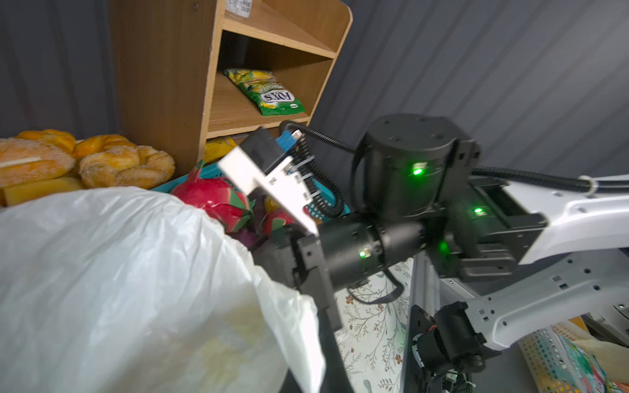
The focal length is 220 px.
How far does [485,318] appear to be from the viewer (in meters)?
0.34

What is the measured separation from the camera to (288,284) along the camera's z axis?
0.15 m

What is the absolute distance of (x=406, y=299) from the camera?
20.97 inches

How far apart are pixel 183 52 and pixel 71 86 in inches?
10.29

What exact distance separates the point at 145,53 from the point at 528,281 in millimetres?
671

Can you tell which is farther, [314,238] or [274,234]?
[274,234]

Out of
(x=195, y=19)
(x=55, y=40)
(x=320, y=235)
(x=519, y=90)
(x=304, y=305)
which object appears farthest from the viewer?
(x=519, y=90)

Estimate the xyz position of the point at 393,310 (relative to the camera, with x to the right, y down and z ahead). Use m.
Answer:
(0.177, 0.239, 0.495)

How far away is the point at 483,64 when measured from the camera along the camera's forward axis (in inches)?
18.37

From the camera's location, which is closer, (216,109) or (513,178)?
(513,178)

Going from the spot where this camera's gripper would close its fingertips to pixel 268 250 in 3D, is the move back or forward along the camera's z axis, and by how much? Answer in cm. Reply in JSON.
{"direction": "forward", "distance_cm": 5.3}

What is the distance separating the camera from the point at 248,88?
0.50 metres

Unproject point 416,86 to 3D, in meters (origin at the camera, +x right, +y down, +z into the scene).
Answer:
(0.246, -0.250, 0.533)

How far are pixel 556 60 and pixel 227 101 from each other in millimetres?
646

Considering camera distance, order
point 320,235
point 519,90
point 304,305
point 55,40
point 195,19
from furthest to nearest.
point 519,90
point 55,40
point 195,19
point 320,235
point 304,305

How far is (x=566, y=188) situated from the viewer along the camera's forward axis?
0.19 m

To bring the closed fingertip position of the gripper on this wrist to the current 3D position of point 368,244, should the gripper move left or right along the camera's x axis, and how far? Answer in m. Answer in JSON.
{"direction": "right", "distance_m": 0.045}

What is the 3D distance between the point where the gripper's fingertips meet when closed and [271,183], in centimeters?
10.8

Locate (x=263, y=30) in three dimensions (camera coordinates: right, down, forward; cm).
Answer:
(-7.4, -22.4, 31.7)

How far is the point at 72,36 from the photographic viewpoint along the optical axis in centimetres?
35.4

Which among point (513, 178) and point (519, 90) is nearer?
point (513, 178)

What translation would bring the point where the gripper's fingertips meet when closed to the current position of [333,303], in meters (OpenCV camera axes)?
(0.014, 0.015, 0.053)

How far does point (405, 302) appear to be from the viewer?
0.53 metres

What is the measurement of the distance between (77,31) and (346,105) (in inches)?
21.39

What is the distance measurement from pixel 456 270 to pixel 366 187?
0.319ft

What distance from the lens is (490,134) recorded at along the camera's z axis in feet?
1.67

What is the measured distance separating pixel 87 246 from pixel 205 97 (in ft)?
0.94
